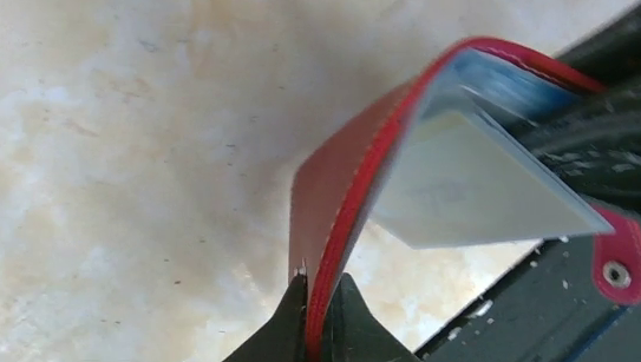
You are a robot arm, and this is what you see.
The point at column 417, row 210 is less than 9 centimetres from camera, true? No
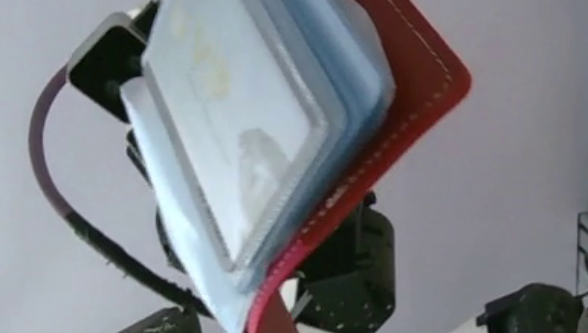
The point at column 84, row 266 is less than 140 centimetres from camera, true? Yes
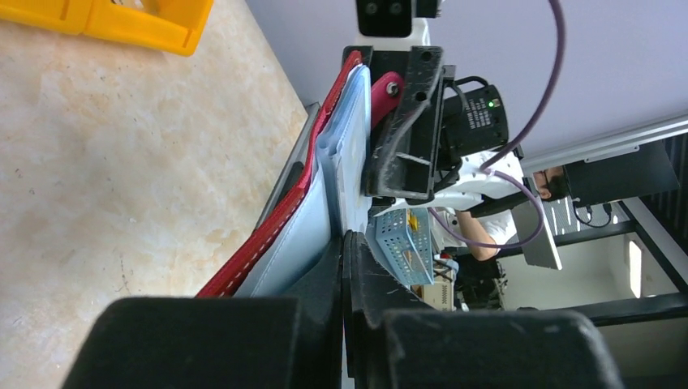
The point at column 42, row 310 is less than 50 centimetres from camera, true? Yes
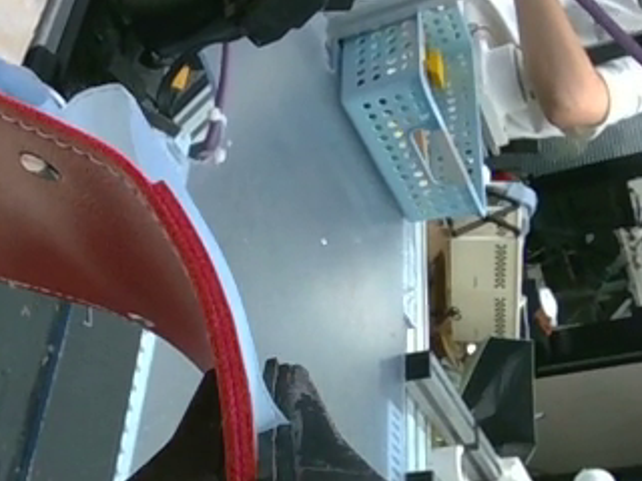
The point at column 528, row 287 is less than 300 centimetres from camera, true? No
